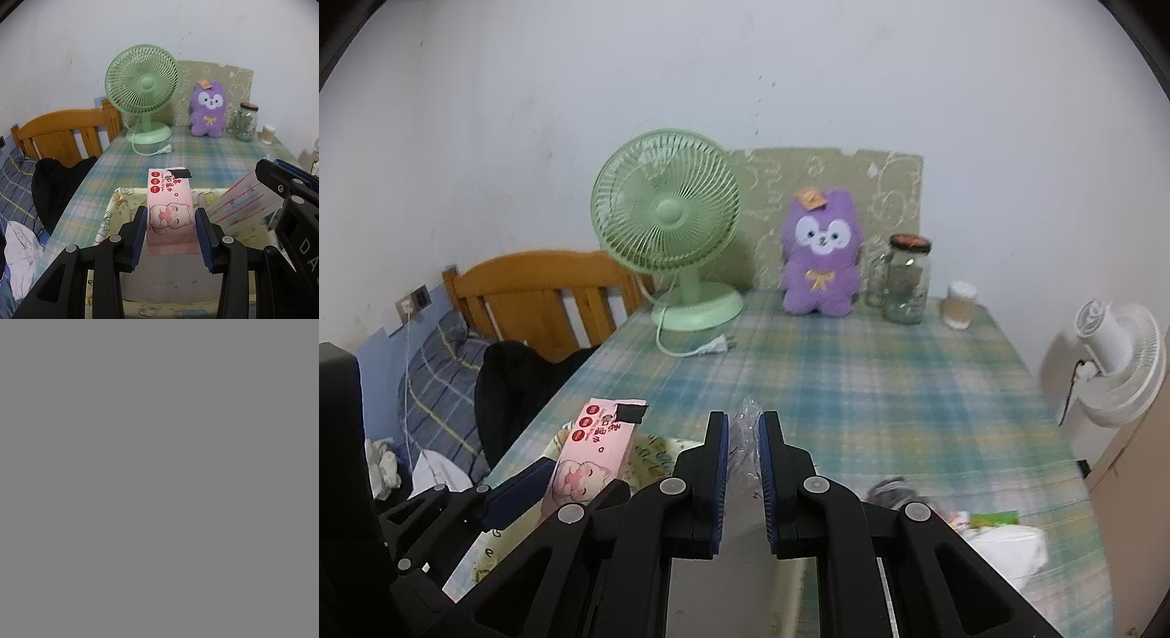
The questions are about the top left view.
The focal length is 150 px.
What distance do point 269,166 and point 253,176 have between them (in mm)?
44

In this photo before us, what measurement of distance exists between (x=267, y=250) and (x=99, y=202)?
32.0cm

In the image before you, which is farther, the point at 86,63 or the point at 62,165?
the point at 62,165

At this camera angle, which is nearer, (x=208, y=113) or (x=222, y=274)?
(x=222, y=274)

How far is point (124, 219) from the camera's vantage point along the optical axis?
0.203 m

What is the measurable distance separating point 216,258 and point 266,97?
0.702 metres

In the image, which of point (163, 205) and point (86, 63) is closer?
point (163, 205)

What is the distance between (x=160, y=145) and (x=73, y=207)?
334mm

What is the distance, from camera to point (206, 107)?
1.631 ft

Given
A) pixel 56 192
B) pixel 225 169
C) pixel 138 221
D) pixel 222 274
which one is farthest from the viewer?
pixel 56 192

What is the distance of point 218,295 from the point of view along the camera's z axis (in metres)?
0.134

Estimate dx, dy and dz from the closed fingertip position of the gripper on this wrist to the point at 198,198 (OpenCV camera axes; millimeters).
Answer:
(45, 8, 68)

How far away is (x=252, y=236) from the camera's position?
14.7 cm

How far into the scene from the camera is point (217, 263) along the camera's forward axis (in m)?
0.058

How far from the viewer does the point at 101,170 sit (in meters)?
0.409

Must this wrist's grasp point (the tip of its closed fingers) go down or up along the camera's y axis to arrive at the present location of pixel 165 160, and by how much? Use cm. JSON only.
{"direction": "up", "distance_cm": 4.3}

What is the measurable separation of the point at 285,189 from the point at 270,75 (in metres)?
0.660

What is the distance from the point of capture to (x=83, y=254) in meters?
0.064

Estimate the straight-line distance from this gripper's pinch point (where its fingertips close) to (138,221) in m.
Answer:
0.039

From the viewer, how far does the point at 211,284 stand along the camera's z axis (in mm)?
151

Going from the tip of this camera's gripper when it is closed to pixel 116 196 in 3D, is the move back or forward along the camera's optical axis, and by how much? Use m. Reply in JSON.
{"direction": "forward", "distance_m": 0.068}

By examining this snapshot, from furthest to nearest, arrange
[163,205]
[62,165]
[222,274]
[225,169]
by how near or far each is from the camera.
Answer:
1. [62,165]
2. [225,169]
3. [222,274]
4. [163,205]

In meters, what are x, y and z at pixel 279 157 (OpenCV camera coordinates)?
(0.428, -0.019, 0.420)

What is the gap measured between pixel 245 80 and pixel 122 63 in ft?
1.563

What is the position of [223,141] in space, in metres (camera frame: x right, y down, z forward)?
(0.232, -0.068, 0.512)

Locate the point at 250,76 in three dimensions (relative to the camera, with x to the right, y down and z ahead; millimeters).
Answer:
(368, -356, 472)

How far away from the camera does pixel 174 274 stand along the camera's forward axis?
0.173m
